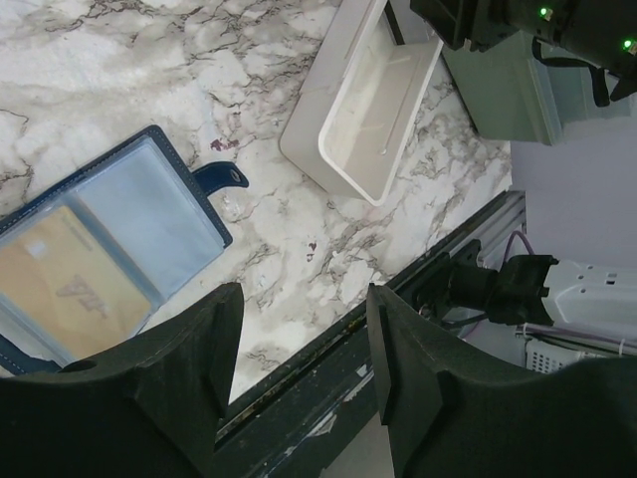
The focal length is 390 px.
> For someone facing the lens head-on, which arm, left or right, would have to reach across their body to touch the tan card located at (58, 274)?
left
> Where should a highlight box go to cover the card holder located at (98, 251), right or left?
left
